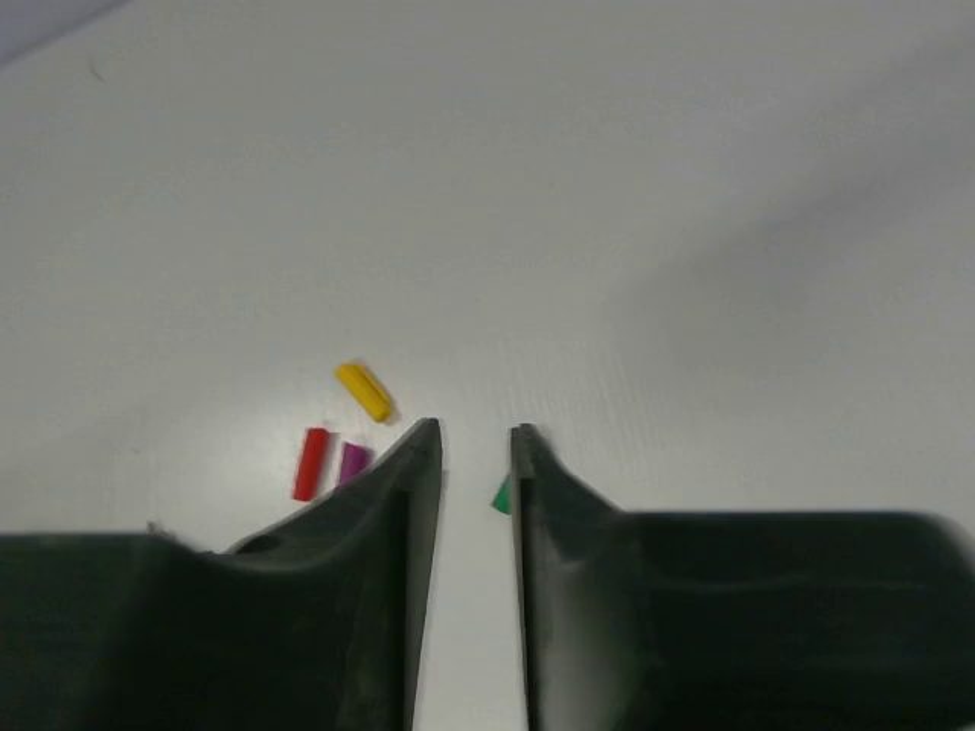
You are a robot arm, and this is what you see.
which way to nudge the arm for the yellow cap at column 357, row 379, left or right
Easy: left.
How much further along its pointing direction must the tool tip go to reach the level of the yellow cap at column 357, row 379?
12.6 centimeters or so.
